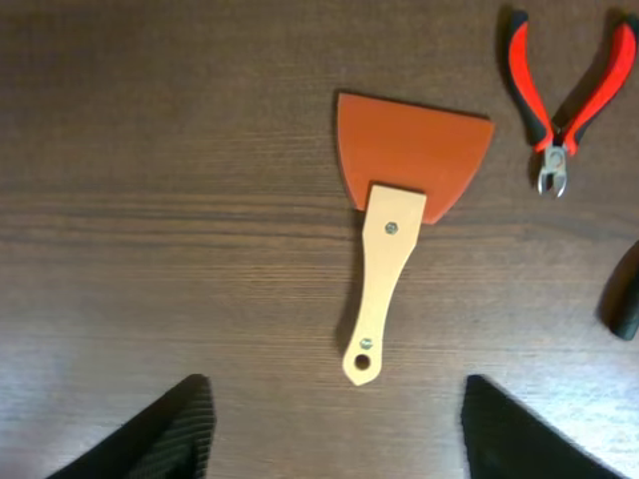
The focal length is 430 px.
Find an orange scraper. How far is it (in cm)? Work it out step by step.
Position in the image: (410, 147)
Edge pixels: (366, 382), (417, 106)
Apparent size = √((417 − 366)² + (382 − 106)²) = 281 px
Real size ≈ 18.0 cm
Depth = focal length × real size / apparent size = 430 × 18.0 / 281 = 27.5 cm
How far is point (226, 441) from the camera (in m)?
0.31
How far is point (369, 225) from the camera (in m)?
0.27
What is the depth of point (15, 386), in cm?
32.9
